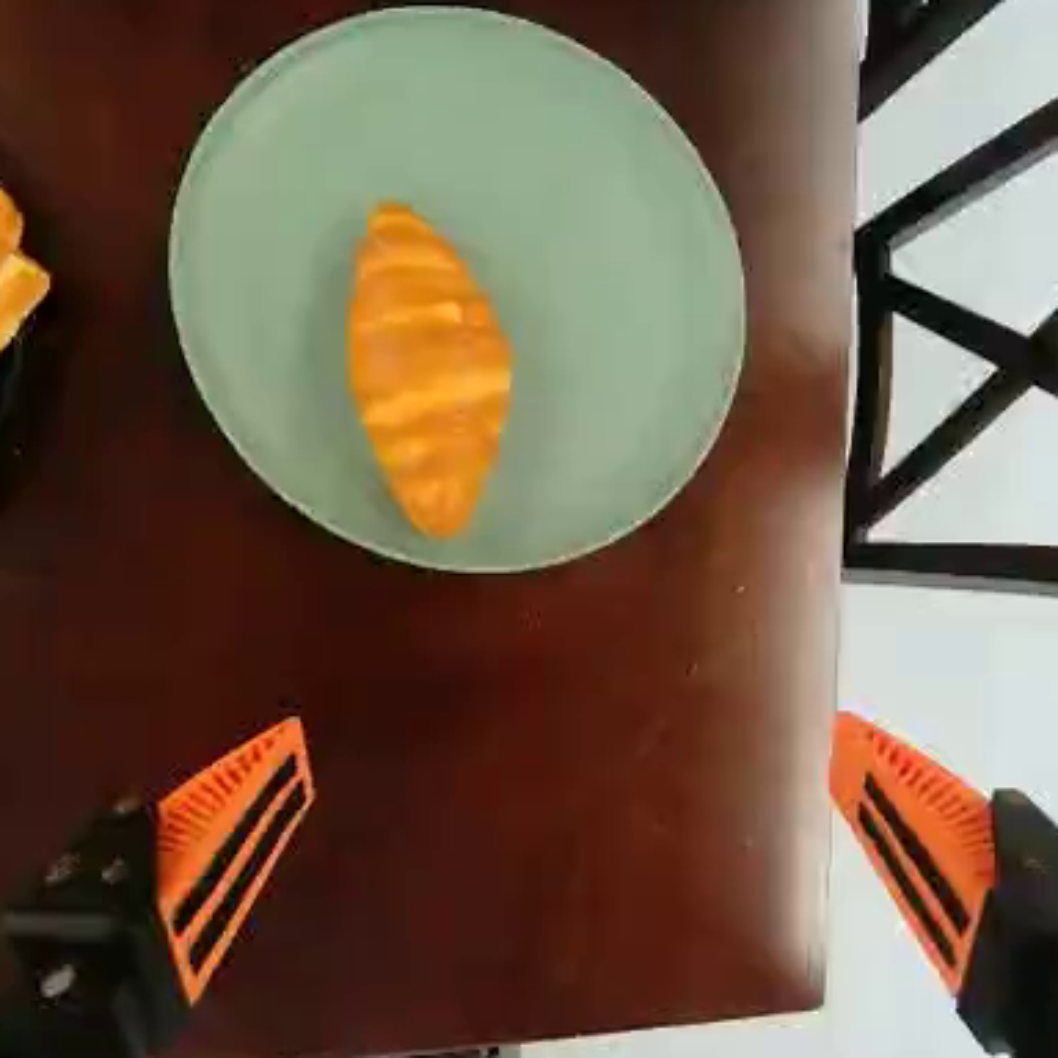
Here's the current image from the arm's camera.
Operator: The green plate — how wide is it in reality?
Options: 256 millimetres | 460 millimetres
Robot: 256 millimetres
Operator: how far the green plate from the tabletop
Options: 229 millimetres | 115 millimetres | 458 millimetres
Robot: 229 millimetres
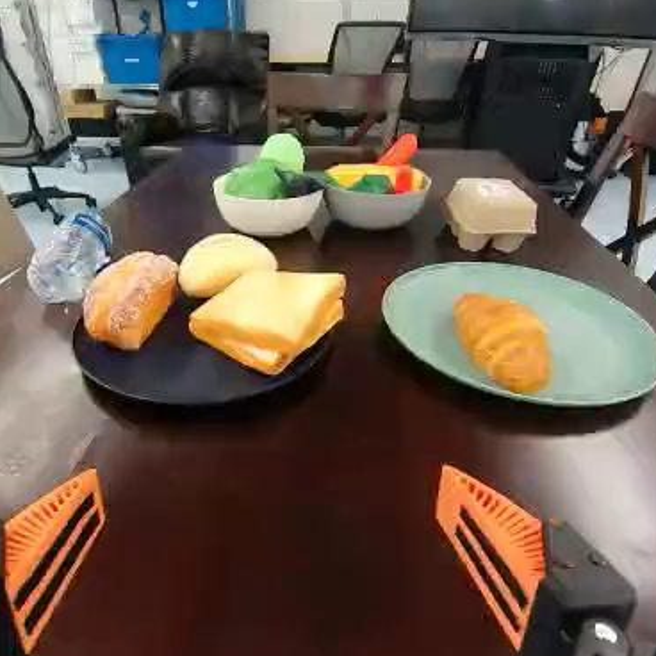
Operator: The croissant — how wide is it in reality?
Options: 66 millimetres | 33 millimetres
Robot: 66 millimetres
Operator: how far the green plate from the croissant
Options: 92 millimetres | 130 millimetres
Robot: 92 millimetres
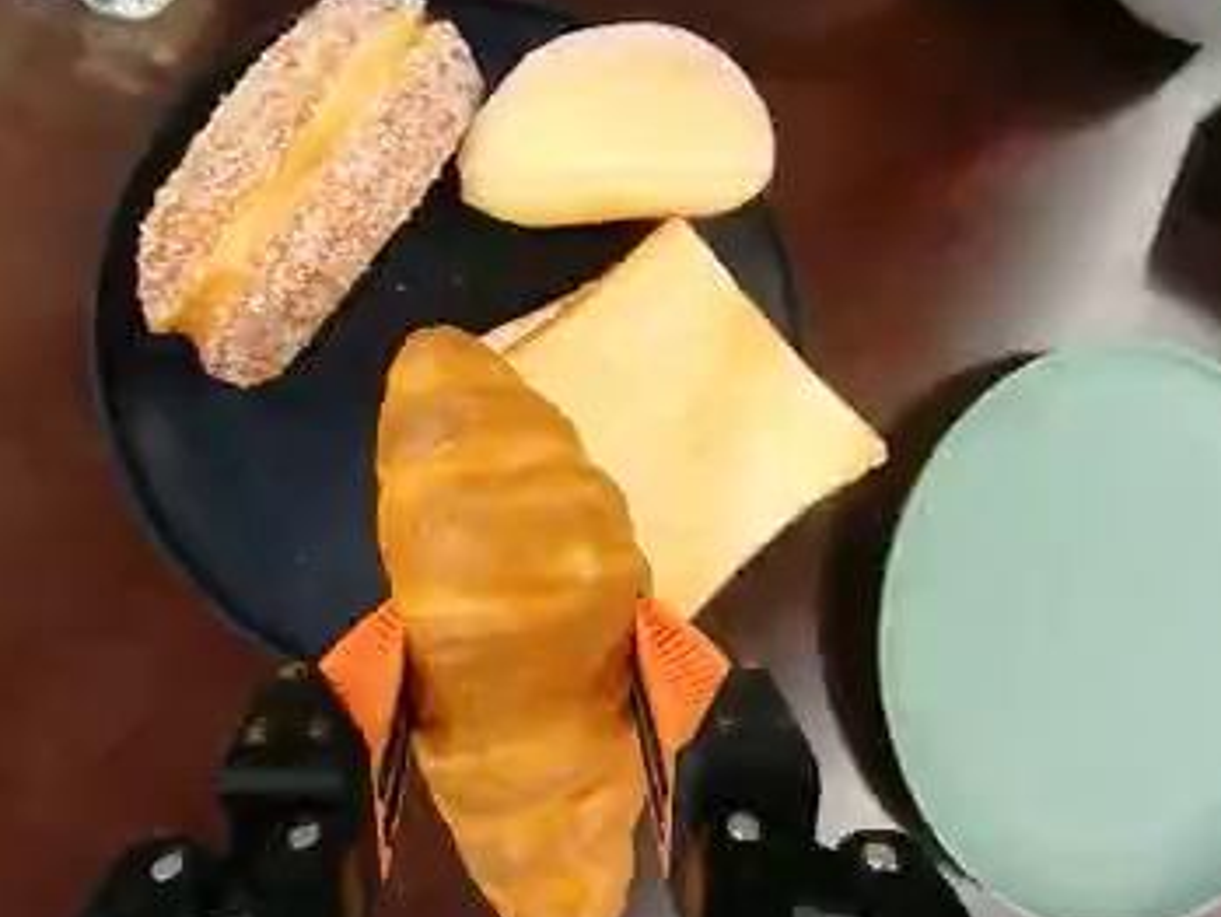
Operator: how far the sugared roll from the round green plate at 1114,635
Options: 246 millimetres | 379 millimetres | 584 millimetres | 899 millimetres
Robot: 379 millimetres
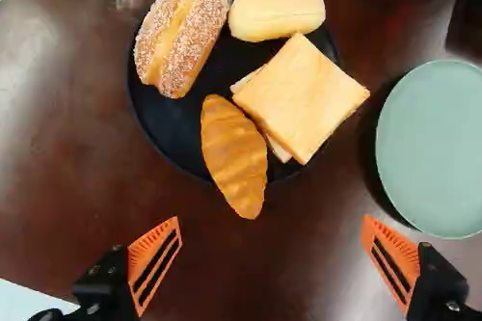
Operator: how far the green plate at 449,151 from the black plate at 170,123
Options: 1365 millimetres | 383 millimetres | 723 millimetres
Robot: 383 millimetres
